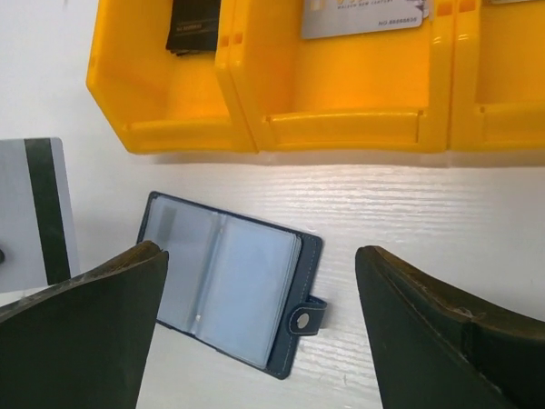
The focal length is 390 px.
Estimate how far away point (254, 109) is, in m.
0.242
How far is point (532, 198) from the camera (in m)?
0.222
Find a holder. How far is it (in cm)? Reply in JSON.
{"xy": [233, 276], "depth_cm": 28.9}
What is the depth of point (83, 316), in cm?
8.4
